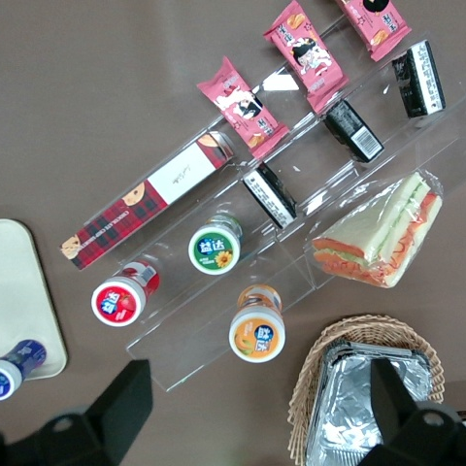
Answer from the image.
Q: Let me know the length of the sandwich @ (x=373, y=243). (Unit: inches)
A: approx. 5.7 in
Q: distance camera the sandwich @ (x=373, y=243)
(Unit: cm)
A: approx. 32.9 cm
